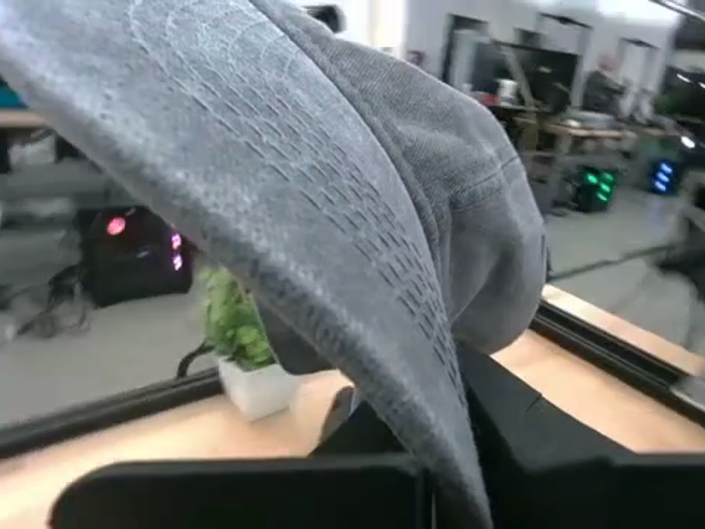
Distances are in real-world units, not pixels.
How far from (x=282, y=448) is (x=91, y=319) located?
1.95 m

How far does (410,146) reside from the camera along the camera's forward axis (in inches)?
4.22

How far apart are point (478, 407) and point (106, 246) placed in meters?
2.29

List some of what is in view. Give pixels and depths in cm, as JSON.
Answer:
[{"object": "light grey hat", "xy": [450, 440], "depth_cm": 6.4}]

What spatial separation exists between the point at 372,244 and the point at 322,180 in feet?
0.04

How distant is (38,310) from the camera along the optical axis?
6.990 feet

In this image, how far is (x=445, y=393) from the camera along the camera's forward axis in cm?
7.0

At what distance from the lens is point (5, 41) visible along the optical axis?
5.7 centimetres

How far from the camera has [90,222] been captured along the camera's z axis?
2038 mm

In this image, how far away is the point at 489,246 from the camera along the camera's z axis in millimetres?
118

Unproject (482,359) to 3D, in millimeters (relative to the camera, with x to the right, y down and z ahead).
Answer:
(25, 18, 90)

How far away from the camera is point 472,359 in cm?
9.0

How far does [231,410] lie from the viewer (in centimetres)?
50.5

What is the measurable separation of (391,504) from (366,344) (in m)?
0.03

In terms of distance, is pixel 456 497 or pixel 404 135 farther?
pixel 404 135

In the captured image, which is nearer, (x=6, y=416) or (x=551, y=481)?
(x=551, y=481)

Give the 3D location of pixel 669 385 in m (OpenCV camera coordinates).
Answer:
(0.400, 0.153, 0.567)

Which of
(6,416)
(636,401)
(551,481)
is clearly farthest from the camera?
(6,416)
